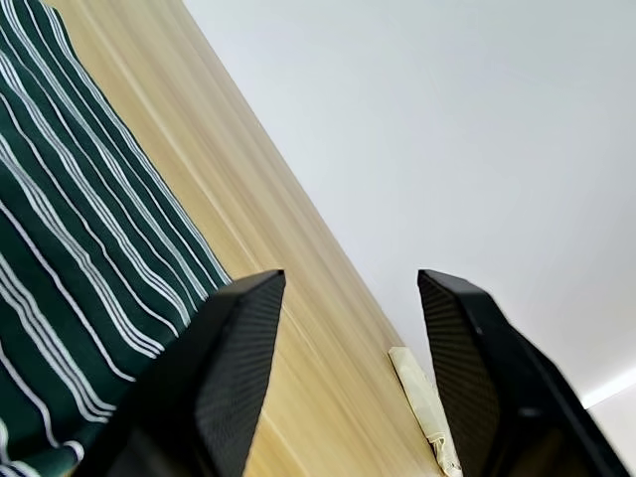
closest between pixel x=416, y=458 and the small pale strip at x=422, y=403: pixel x=416, y=458
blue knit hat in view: N
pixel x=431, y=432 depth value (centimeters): 46.5
